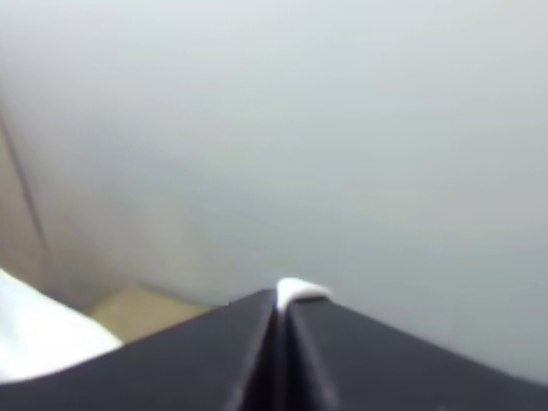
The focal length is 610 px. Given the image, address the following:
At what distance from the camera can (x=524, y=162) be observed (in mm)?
611

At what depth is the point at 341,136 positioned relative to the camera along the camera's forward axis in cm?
74.2

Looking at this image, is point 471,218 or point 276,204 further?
point 276,204

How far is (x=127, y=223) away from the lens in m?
1.126

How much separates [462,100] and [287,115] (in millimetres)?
242

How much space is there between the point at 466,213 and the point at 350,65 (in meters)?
0.220

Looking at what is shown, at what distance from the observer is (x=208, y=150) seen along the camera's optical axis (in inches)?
35.35

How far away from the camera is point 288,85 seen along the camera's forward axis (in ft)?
2.473

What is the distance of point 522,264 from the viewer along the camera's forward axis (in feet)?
2.187

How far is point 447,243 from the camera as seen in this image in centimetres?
71.9

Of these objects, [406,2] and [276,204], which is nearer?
[406,2]

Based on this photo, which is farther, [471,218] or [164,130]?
[164,130]

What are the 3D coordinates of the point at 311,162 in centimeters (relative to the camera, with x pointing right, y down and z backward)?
(4.9, -5.6, -79.0)

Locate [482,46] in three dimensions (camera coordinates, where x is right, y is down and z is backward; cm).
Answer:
(21.5, -16.1, -58.2)

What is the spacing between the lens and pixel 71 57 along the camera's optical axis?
101.3cm

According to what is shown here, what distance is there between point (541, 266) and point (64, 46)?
0.852 metres

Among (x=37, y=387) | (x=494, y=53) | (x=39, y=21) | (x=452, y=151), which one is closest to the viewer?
(x=37, y=387)

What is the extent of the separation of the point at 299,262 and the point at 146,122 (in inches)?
13.17

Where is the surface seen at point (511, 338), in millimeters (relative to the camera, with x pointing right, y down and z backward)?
(302, 175, -721)

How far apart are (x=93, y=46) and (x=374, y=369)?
0.992 metres

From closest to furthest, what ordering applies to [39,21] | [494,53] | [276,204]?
1. [494,53]
2. [276,204]
3. [39,21]

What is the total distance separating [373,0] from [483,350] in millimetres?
470

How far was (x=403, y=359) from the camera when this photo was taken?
6.5cm
